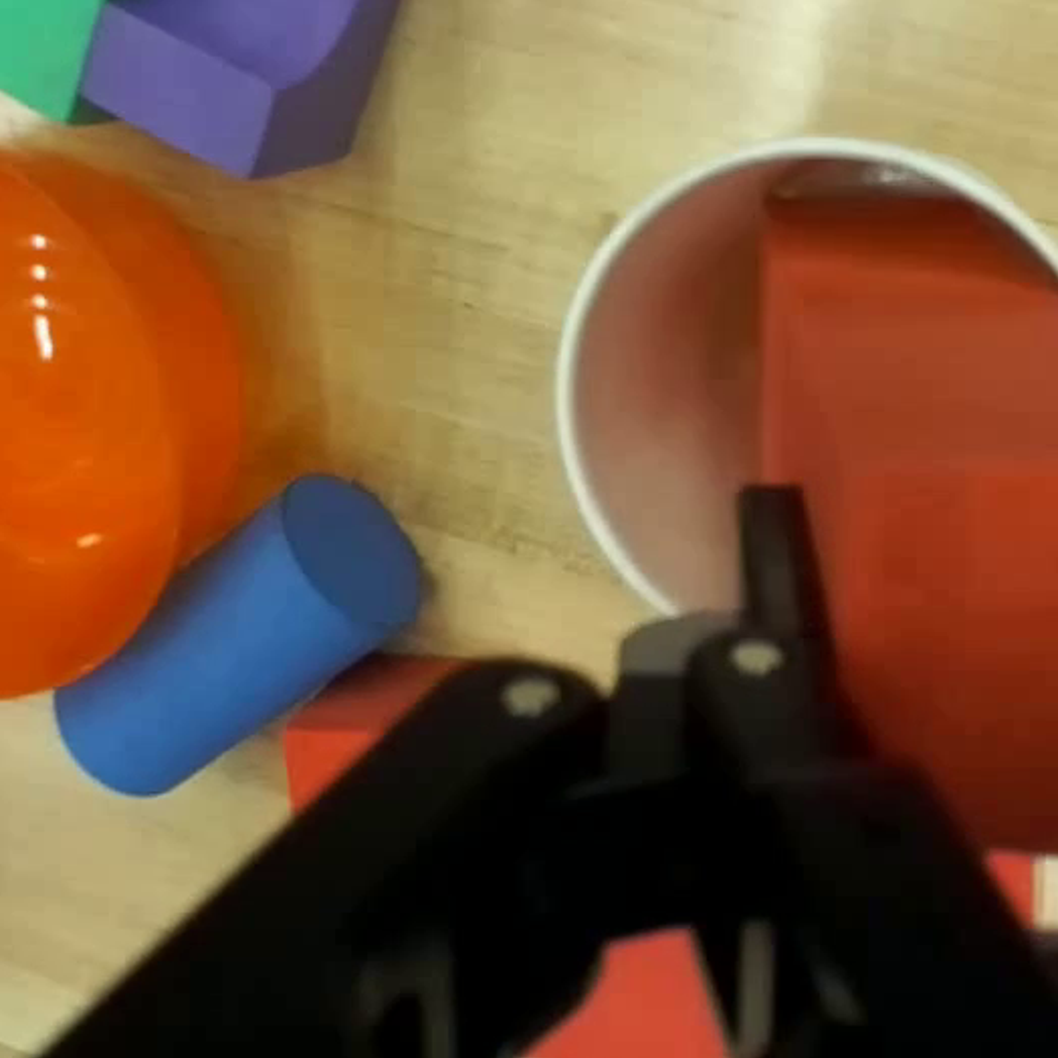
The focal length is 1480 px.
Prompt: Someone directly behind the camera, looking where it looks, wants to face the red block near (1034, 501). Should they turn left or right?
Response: right

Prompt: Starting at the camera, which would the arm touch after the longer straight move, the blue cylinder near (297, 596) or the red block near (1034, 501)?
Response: the blue cylinder

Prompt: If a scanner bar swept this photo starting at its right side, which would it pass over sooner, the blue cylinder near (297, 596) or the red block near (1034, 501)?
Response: the red block

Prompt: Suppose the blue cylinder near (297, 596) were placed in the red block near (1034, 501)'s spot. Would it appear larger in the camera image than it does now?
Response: yes

